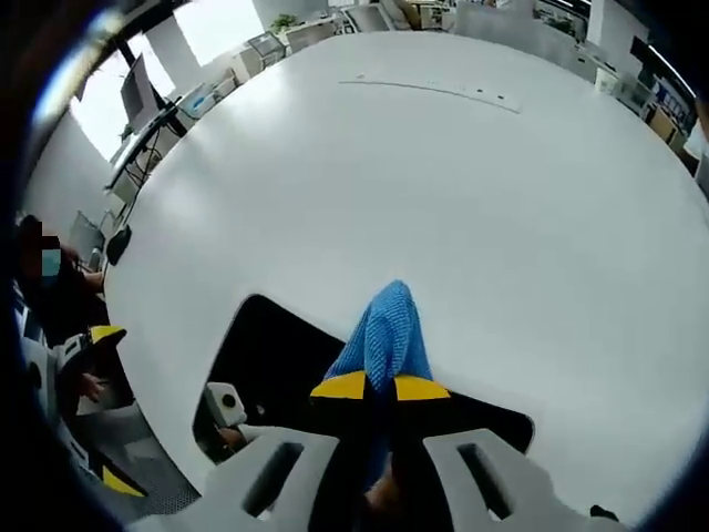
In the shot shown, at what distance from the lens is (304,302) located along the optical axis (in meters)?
0.16

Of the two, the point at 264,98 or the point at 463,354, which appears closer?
the point at 463,354

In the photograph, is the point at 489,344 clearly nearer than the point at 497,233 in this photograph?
Yes

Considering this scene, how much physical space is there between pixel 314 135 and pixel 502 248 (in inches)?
9.23

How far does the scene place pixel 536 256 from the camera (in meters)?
0.14

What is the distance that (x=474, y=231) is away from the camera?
0.16 meters

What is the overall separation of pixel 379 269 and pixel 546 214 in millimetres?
157

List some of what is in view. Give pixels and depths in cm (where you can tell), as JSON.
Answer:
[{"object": "white table", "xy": [465, 188], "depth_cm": 17.6}, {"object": "mirror", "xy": [266, 343]}, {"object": "cleaning cloth", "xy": [388, 328], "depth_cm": 9.8}]

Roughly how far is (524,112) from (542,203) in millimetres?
187

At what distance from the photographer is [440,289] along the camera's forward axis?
148mm

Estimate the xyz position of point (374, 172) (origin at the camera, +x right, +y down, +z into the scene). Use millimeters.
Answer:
(7, -87, 198)

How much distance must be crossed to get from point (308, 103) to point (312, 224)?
0.25m

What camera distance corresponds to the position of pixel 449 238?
0.528 feet

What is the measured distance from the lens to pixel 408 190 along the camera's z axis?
0.602 ft

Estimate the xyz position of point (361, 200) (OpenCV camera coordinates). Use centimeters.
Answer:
(-0.4, -5.7, 18.7)

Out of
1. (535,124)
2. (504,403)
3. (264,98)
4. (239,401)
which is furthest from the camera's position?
(264,98)

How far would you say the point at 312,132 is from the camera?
244 millimetres

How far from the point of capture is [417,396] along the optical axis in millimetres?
81
